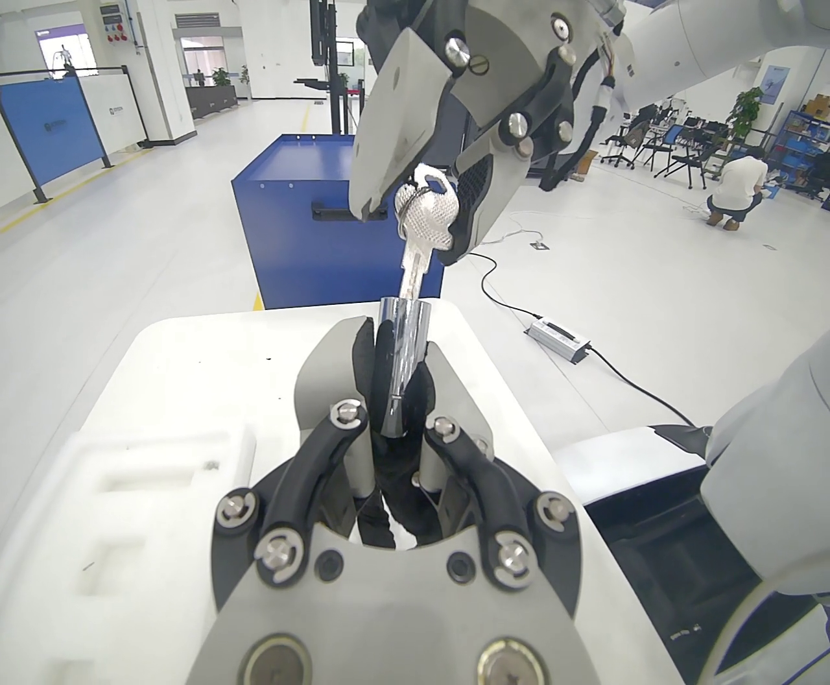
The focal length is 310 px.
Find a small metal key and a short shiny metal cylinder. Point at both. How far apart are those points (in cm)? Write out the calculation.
Small metal key: at (425, 207), depth ≈ 10.3 cm
Short shiny metal cylinder: at (407, 314), depth ≈ 11.1 cm
Gap across the image ≈ 3.6 cm
Depth gap = 11.1 − 10.3 = 0.8 cm
Straight-line distance = √(gap across the image² + depth gap²) = √(3.6² + 0.8²) = 3.7 cm
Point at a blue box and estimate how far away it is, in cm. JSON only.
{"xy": [312, 253], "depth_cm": 61.9}
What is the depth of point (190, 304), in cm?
161.5
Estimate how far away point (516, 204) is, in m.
3.216
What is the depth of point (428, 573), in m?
0.057
